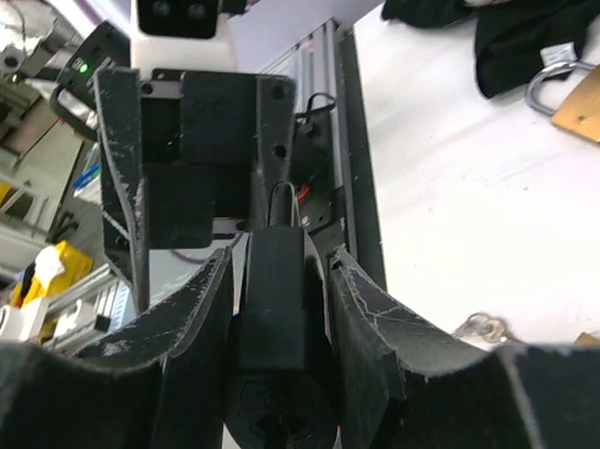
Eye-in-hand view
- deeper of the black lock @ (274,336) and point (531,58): point (531,58)
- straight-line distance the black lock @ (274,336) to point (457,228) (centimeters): 37
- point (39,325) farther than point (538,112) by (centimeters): 54
